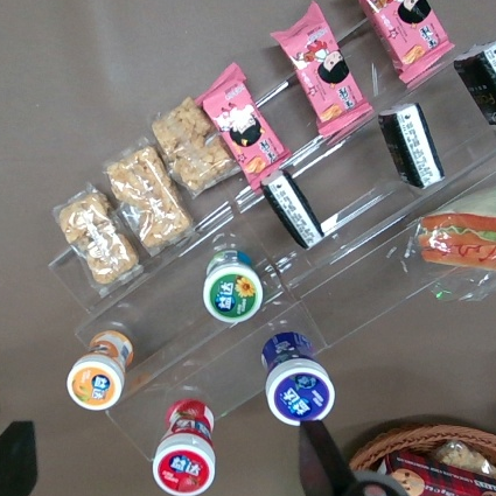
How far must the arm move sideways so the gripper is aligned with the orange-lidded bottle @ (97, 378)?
Left 93 millimeters.
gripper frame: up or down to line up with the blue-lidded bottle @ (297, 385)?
Down.
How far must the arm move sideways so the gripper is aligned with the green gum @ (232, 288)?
Right 38 millimeters.
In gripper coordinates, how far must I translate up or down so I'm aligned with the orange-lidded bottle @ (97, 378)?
Down 90 millimeters.
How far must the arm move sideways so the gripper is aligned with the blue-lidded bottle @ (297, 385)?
Right 88 millimeters.
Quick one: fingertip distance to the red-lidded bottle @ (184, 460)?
259 millimeters.
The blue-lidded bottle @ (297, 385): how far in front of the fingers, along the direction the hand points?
205 millimeters.
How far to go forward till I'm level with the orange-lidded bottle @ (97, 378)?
278 millimeters.
